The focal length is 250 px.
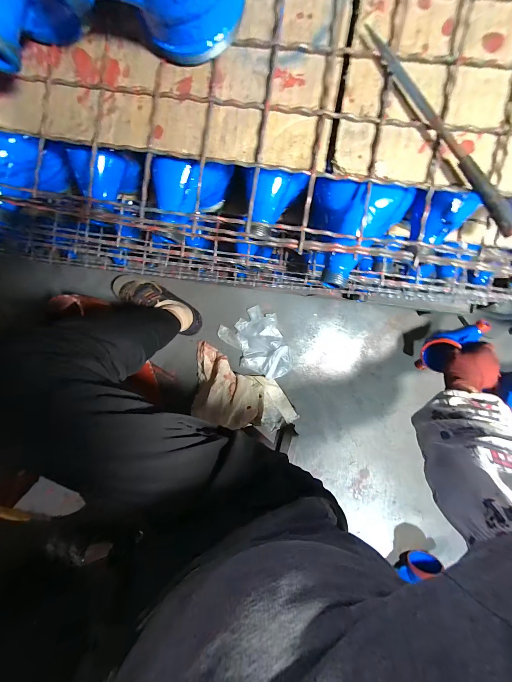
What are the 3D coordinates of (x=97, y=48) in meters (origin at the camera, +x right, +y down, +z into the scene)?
(-0.123, -0.227, 0.197)

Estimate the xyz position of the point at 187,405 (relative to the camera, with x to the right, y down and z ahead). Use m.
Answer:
(-0.182, 0.171, 0.677)

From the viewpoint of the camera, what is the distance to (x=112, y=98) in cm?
19.9

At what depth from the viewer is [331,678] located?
12.3 centimetres

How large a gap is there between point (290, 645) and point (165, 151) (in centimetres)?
33.2

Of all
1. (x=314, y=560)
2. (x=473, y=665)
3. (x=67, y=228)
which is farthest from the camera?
(x=67, y=228)

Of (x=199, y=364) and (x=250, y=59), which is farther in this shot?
(x=199, y=364)

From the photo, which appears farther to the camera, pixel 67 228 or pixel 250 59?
pixel 67 228

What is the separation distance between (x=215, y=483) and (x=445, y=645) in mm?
211

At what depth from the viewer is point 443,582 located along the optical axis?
159mm

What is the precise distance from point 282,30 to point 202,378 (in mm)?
578

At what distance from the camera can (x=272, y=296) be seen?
2.103 feet

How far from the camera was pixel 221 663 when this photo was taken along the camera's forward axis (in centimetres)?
13.5

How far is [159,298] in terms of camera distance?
0.593 m

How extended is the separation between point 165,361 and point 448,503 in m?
0.604

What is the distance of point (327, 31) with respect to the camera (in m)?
0.190

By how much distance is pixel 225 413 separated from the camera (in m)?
0.553

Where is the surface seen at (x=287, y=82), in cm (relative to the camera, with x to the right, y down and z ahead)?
(2.4, -19.6, 19.3)

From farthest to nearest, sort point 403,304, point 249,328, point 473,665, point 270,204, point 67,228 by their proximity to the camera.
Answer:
point 249,328, point 403,304, point 67,228, point 270,204, point 473,665

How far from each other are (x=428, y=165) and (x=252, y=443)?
0.336 meters

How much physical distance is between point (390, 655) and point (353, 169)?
295 millimetres

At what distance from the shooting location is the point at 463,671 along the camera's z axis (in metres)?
0.116
